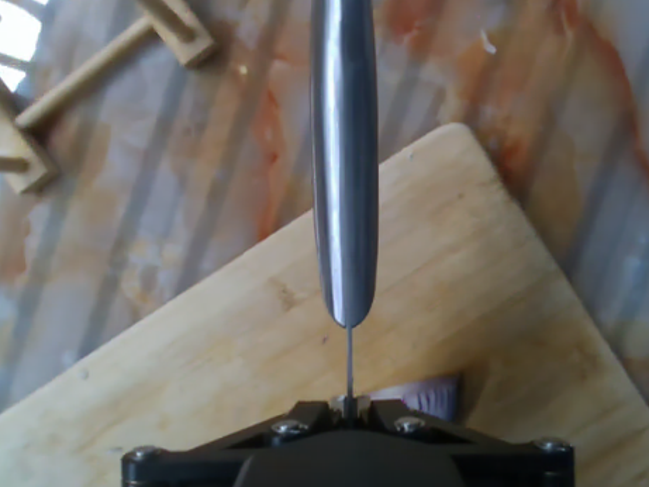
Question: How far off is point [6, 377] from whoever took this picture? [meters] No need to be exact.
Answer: About 0.37 m.

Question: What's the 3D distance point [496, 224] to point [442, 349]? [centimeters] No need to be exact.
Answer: Straight line: 7 cm.

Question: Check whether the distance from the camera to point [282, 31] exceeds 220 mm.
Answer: yes

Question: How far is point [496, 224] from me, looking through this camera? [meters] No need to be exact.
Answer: Its depth is about 0.33 m.

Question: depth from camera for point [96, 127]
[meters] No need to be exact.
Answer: 0.36 m, roughly.

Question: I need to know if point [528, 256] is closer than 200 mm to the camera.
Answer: no

